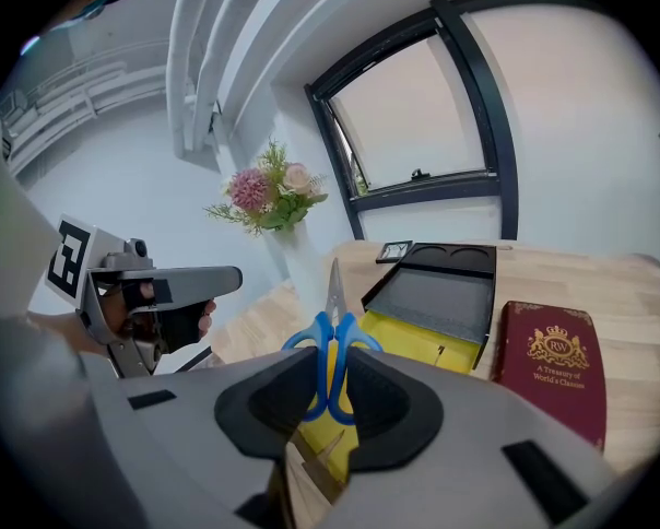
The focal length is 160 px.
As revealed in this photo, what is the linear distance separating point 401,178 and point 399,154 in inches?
6.01

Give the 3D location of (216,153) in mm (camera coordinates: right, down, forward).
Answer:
(-995, -978, 1129)

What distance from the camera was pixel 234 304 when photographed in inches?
62.04

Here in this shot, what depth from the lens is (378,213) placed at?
3.432 feet

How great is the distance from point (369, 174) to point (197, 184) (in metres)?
1.62

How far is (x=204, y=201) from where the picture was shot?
1.35 m

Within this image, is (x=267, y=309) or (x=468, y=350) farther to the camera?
(x=267, y=309)

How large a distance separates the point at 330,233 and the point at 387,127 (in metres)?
0.76

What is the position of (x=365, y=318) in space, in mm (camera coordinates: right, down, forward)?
(66, 101, 296)

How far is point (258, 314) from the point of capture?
0.53 metres

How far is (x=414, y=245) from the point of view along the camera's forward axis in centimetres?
41.0

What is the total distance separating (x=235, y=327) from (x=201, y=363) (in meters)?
1.64

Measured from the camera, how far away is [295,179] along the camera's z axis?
220 mm

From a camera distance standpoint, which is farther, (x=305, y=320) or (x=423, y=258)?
(x=305, y=320)

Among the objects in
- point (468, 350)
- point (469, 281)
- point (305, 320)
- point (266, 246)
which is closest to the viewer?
point (468, 350)

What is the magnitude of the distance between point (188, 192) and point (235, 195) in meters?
1.73

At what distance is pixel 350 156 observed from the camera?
1051 millimetres

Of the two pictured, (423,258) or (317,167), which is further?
(317,167)

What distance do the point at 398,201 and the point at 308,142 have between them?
655mm

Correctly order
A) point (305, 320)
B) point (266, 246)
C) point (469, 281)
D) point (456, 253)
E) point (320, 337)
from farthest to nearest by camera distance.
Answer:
point (266, 246), point (305, 320), point (456, 253), point (469, 281), point (320, 337)

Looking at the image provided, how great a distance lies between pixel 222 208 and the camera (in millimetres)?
253

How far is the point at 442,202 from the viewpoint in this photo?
731 millimetres

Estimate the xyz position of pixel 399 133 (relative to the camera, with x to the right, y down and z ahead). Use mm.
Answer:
(405, -771, 782)
